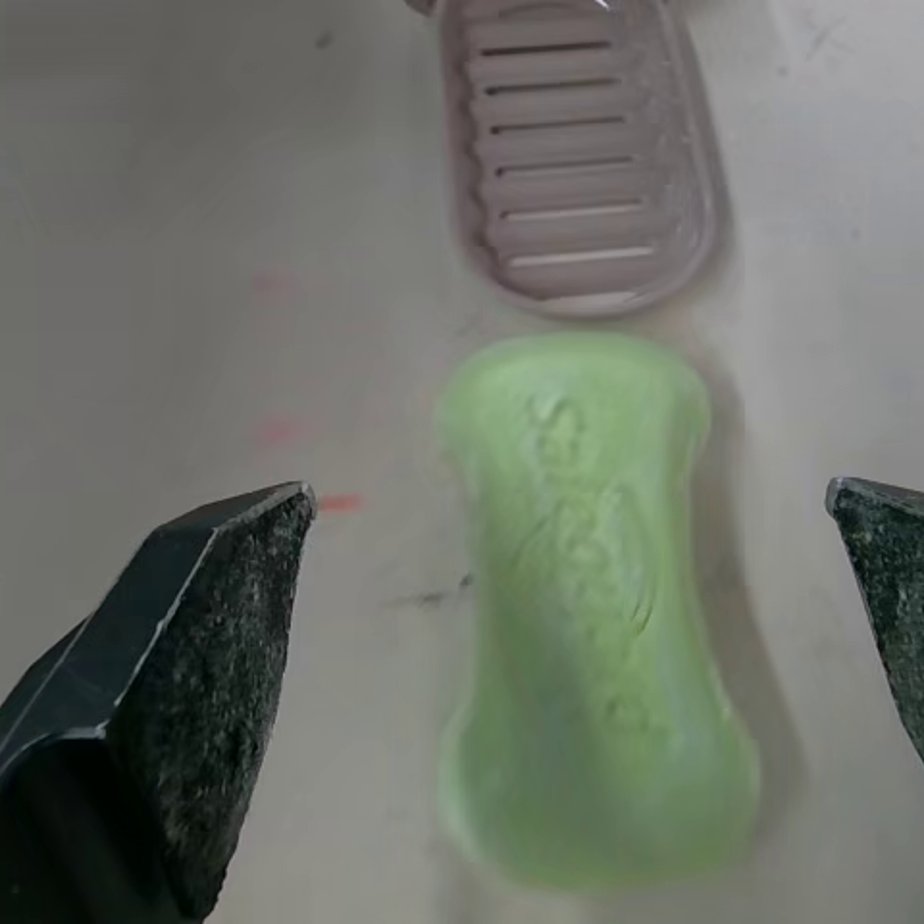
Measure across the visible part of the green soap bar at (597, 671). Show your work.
Actual span ≈ 9.9 cm
Endpoints: (596, 335), (599, 886)
Span in pixels = √((599 - 596)² + (886 - 335)²) = 551 px
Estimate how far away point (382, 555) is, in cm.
13.6
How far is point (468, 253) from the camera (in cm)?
16.3
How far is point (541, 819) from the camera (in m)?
0.117
